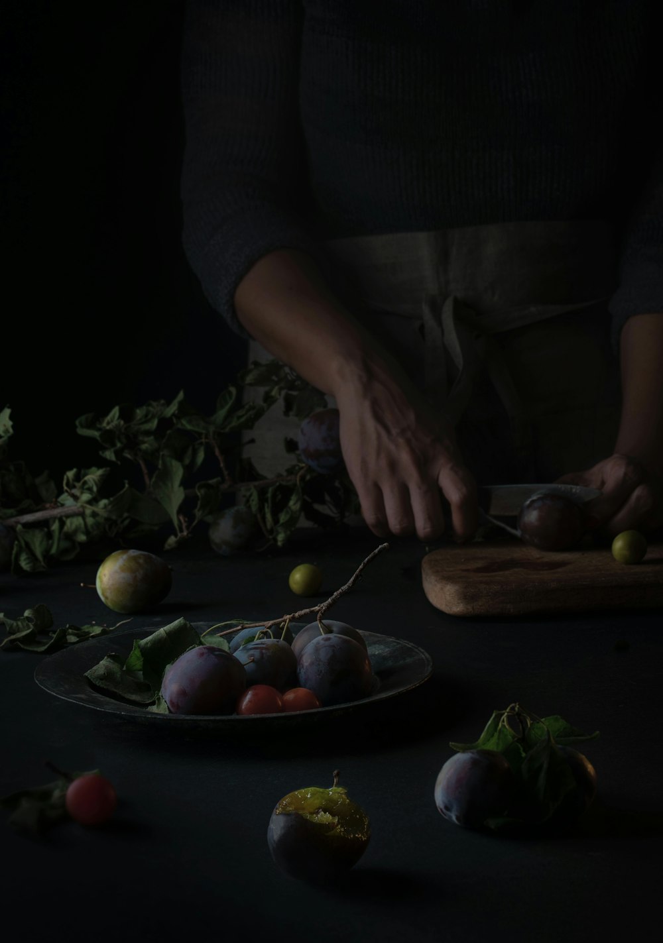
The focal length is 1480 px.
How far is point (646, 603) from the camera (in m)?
1.054
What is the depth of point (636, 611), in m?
1.057
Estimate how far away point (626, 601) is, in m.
1.052
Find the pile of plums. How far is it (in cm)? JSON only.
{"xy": [270, 672], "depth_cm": 76.2}
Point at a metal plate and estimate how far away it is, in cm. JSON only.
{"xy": [83, 657], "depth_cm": 82.3}
